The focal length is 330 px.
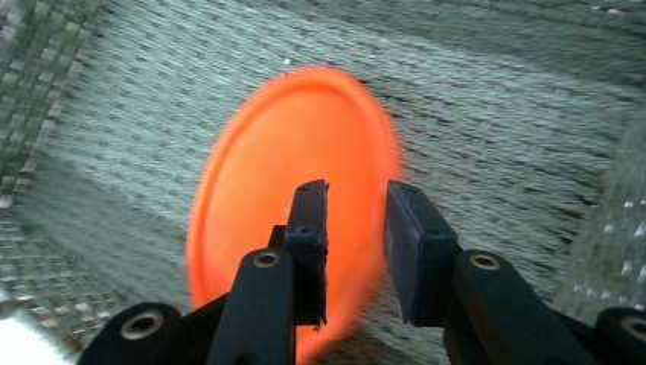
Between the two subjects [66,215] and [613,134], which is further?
[66,215]

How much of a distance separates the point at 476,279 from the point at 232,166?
158 millimetres

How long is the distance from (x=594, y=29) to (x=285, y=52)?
169 mm

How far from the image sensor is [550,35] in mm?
169

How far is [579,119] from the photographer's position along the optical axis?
161mm

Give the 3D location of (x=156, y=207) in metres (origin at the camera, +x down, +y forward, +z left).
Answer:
(0.018, 0.233, 0.117)

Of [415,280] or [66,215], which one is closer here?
[415,280]

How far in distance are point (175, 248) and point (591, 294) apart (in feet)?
0.765

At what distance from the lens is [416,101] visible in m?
0.187

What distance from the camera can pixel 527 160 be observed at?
0.165 m

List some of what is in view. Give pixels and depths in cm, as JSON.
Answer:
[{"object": "plate", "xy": [282, 198], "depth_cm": 18.1}]

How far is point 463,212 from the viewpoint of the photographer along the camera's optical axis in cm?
17.1

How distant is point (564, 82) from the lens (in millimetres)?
165

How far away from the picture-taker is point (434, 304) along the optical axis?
0.073 meters

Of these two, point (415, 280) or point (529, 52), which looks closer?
point (415, 280)

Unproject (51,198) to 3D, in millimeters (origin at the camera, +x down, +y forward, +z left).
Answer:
(13, 266, 220)

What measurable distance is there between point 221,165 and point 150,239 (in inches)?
3.38

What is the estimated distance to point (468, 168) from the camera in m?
0.174
